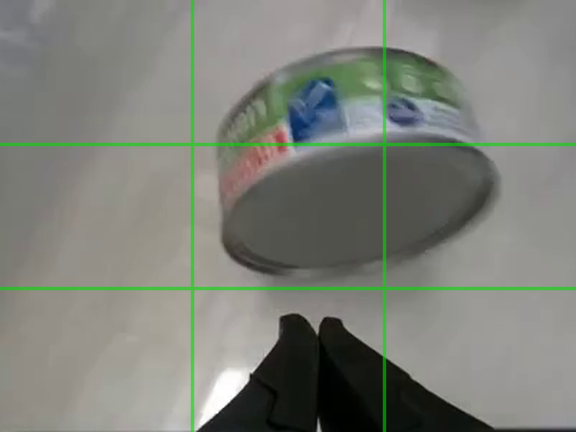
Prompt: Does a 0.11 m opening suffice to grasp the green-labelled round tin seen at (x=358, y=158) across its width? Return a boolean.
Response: true

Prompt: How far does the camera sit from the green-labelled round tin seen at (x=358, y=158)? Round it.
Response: The camera's distance to the green-labelled round tin seen at (x=358, y=158) comes out to 0.12 m.

